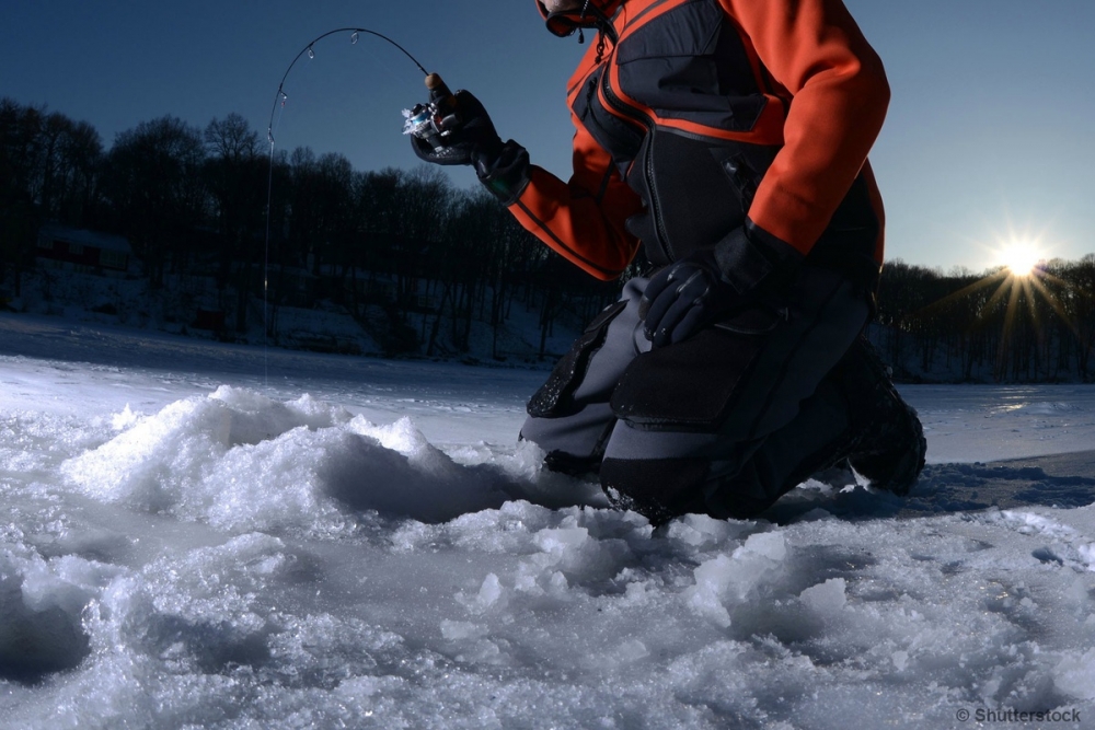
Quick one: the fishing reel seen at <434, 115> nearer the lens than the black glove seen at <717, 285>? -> No
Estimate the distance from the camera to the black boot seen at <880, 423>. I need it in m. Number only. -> 1.70
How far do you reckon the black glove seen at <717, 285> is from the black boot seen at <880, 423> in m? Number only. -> 0.41
